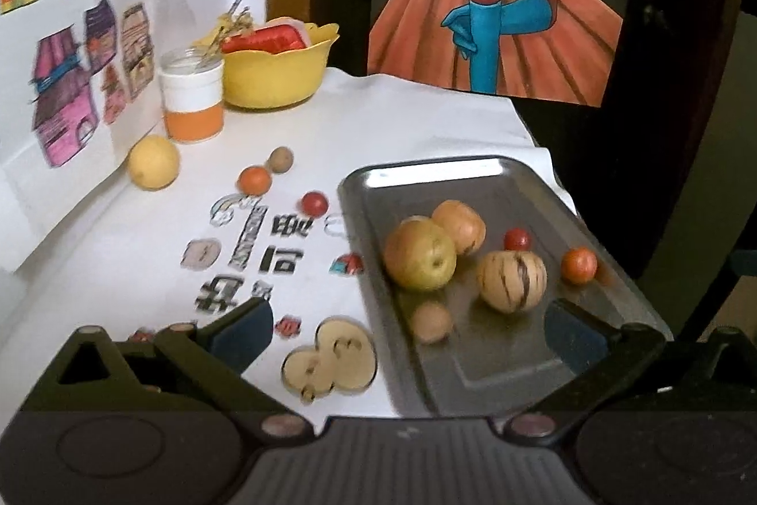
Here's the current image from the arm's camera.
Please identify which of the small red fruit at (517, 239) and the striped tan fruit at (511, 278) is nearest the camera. striped tan fruit
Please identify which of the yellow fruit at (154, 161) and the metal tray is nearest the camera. metal tray
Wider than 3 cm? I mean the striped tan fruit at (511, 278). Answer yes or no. Yes.
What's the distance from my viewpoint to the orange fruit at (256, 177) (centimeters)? 40
